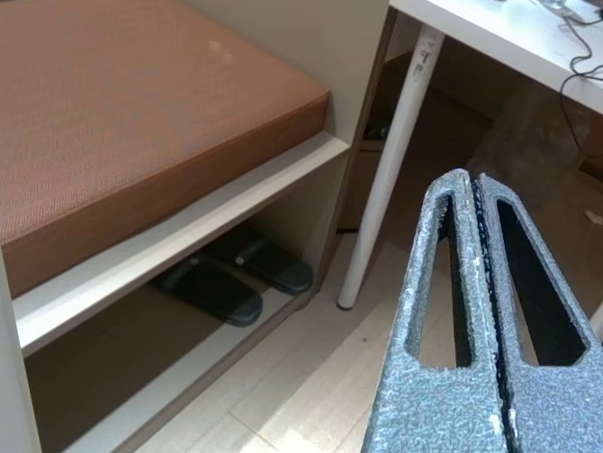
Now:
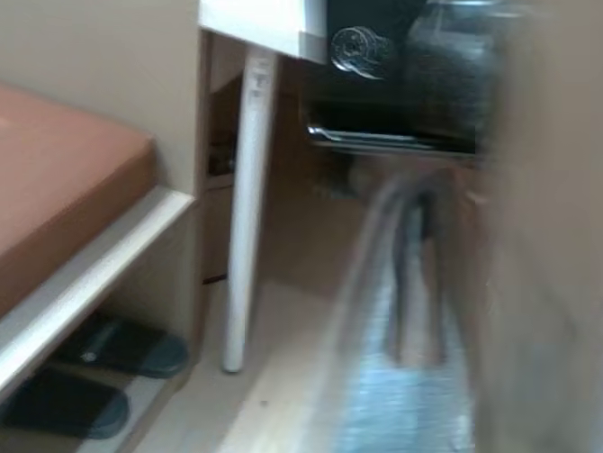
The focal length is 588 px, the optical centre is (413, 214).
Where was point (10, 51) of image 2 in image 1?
[243, 6]
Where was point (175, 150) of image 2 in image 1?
[345, 105]
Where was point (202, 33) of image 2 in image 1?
[389, 11]
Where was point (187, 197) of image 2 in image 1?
[345, 145]
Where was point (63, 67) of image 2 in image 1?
[278, 23]
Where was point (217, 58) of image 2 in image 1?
[395, 34]
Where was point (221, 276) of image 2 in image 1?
[352, 229]
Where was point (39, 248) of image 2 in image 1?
[236, 152]
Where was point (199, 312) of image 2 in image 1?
[330, 247]
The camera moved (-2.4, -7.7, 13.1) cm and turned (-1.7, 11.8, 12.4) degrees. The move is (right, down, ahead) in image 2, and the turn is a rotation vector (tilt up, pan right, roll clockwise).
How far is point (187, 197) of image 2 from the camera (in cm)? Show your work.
Match in image 1: (345, 145)
Lens distortion: small
Without the rotation = (345, 145) rotated by (1.7, -11.8, -12.4) degrees = (202, 154)
Parallax in y = 154 − 197 = -43 px
Pixels from centre = 154 − 214 = -60 px
Depth = (focal length × move down − pixels from centre × move ahead) / parallax = (588 × (-7.7) − (-60) × 13.1) / (-43) = (-4527.6 − (-786)) / (-43) = -3741.6 / (-43) = 87.0 cm
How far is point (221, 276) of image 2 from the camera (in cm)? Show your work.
Match in image 1: (352, 229)
Lens distortion: small
Without the rotation = (352, 229) rotated by (1.7, -11.8, -12.4) degrees = (229, 239)
Parallax in y = 239 − 276 = -37 px
Pixels from centre = 239 − 214 = 25 px
Depth = (focal length × move down − pixels from centre × move ahead) / parallax = (588 × (-7.7) − 25 × 13.1) / (-37) = (-4527.6 − 327.5) / (-37) = -4855.1 / (-37) = 131.2 cm
